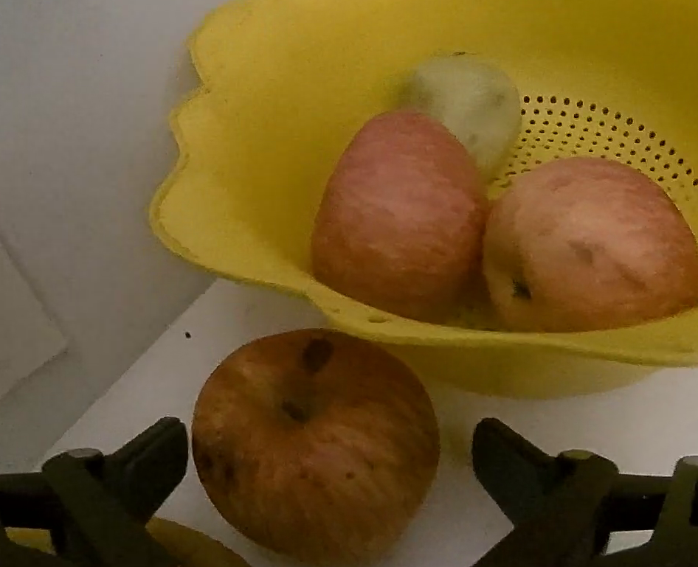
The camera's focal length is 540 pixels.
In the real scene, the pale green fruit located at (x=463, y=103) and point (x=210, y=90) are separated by 9 cm, point to point.
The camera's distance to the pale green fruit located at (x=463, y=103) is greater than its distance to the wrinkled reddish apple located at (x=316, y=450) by 8 cm.
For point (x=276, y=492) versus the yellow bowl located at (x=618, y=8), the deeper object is the yellow bowl located at (x=618, y=8).
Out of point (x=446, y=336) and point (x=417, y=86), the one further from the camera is point (x=417, y=86).
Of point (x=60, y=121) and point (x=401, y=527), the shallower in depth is point (x=401, y=527).
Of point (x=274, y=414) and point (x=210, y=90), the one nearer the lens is point (x=274, y=414).
